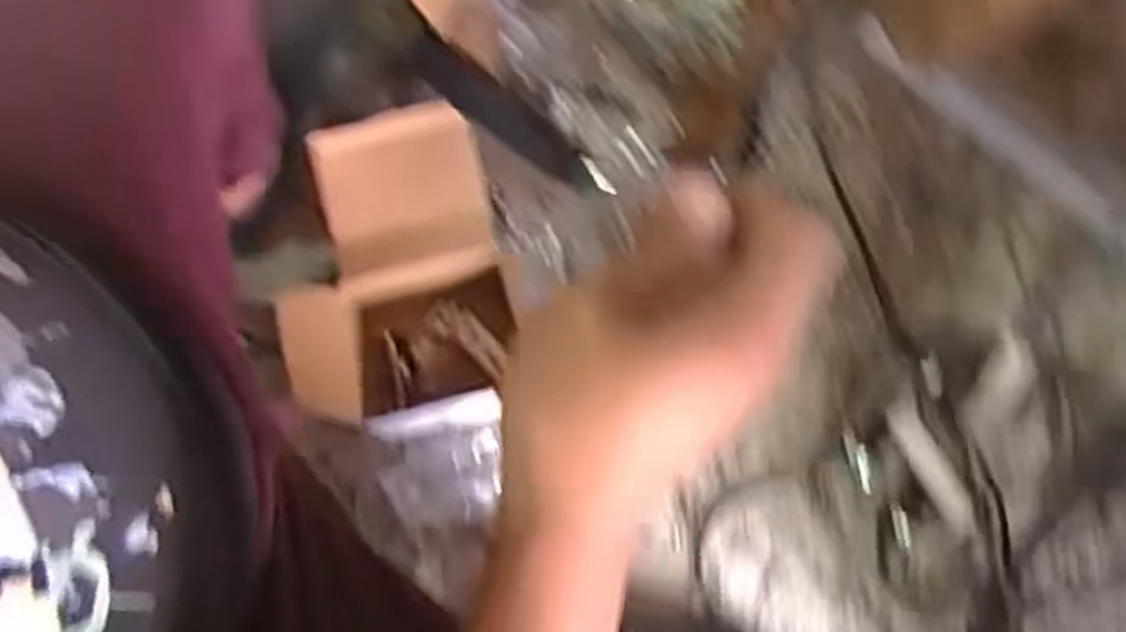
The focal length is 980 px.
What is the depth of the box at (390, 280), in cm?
89.3
